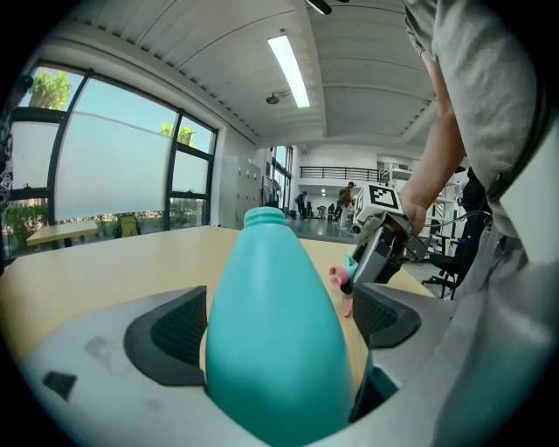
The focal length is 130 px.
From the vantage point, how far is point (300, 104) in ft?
5.464

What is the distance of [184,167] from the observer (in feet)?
6.651

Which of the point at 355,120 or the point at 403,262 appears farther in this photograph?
the point at 355,120

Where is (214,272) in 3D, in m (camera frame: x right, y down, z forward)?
(-0.156, 0.111, 0.271)

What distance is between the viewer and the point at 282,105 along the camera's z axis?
2.092 meters

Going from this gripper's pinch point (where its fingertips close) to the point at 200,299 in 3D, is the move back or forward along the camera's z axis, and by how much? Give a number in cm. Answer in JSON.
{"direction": "back", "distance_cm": 2.8}

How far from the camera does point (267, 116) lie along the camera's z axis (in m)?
2.501

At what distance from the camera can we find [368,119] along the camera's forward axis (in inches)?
81.26

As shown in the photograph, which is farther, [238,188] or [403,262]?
[238,188]

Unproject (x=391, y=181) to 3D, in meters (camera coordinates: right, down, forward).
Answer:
(2.235, -0.894, 2.200)

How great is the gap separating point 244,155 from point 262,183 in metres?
1.044

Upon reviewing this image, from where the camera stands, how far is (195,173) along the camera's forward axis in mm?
2279

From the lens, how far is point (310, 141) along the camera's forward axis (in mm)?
3135

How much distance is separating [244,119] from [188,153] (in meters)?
1.579

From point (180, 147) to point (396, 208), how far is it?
2.949 metres

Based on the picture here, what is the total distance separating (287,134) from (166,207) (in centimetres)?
331.9

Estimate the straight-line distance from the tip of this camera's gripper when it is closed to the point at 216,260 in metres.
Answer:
0.297

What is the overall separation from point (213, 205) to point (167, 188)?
102.7cm

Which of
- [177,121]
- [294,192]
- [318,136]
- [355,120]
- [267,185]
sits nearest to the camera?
[177,121]

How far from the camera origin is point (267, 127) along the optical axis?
2.983 m

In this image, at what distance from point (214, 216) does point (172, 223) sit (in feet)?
2.847

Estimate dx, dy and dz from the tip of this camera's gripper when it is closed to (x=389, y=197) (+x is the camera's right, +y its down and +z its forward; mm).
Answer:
(190, -103, 96)

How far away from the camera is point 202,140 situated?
2.301 metres

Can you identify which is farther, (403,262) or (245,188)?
(245,188)

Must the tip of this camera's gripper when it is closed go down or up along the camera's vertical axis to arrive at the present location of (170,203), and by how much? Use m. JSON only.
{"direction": "up", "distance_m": 0.418}

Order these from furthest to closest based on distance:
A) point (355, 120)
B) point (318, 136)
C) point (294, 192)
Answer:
point (294, 192)
point (318, 136)
point (355, 120)

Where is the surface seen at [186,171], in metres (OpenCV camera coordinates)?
(-1.836, -1.007, 2.085)
